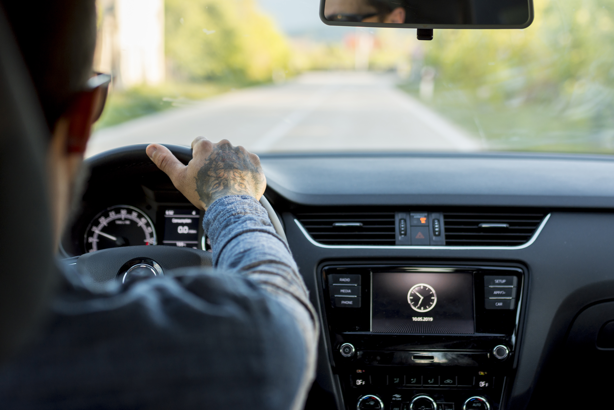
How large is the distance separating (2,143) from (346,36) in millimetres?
3059

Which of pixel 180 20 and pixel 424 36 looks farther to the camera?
pixel 180 20

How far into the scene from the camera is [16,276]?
79cm

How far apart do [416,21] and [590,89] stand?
798cm

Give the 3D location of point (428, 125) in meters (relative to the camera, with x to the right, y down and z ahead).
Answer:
(1.96, -1.28, 9.18)

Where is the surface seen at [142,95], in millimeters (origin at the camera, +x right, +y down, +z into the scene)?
(-1830, -1215, 6324)

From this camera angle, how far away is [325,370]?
2670 millimetres

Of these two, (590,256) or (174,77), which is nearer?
(590,256)

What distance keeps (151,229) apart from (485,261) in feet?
5.09

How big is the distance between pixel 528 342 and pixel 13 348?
7.86ft

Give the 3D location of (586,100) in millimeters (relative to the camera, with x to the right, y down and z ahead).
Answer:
(4198, -1564, 8539)

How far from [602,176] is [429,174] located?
2.98ft

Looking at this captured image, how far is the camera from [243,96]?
592 centimetres

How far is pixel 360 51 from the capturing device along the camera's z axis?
4.36 meters

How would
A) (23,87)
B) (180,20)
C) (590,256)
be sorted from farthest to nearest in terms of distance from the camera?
1. (180,20)
2. (590,256)
3. (23,87)

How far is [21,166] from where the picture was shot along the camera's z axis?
0.76 m

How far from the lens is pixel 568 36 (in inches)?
250

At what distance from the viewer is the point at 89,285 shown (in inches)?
37.0

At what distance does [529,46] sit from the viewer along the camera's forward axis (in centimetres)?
781

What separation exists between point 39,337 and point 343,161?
2.71 metres

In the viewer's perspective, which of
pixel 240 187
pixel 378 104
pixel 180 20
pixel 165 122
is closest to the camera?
pixel 240 187

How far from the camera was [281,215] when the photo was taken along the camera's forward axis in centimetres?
272

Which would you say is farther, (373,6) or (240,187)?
(373,6)
